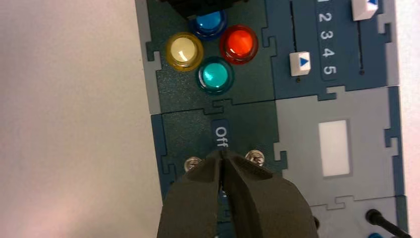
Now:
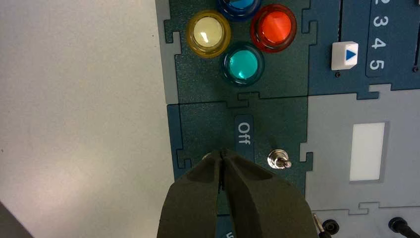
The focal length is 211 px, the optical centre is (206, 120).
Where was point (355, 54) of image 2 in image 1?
[307, 61]
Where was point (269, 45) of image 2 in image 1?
[236, 58]
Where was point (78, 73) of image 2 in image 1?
[71, 96]
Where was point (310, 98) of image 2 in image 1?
[277, 102]
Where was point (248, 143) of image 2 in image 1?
[226, 145]
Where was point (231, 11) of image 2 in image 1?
[202, 32]
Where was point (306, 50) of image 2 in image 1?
[269, 61]
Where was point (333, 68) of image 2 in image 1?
[292, 74]
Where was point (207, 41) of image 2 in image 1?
[183, 58]
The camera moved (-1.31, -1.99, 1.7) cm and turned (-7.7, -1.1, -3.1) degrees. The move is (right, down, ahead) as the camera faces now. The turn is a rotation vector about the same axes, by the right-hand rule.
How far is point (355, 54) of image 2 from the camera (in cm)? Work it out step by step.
Match in image 1: (307, 61)
Lens distortion: small
With the camera's turn undone = (307, 61) rotated by (7.7, 1.1, 3.1) degrees = (321, 34)
Parallax in x = 321 - 355 = -34 px
Pixels from centre = 321 - 206 = 115 px
Depth = (focal length · move right - pixels from centre · move ahead) / parallax = (211 · (-1.31) - 115 · 1.7) / (-34) = (-276.41 - 195.5) / (-34) = -471.91 / (-34) = 13.9 cm
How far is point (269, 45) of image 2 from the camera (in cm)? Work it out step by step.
Match in image 1: (236, 58)
Lens distortion: small
With the camera's turn undone = (236, 58) rotated by (7.7, 1.1, 3.1) degrees = (246, 27)
Parallax in x = 246 - 269 = -23 px
Pixels from centre = 246 - 206 = 40 px
Depth = (focal length · move right - pixels from centre · move ahead) / parallax = (211 · (-1.31) - 40 · 1.7) / (-23) = (-276.41 - 68) / (-23) = -344.41 / (-23) = 15.0 cm
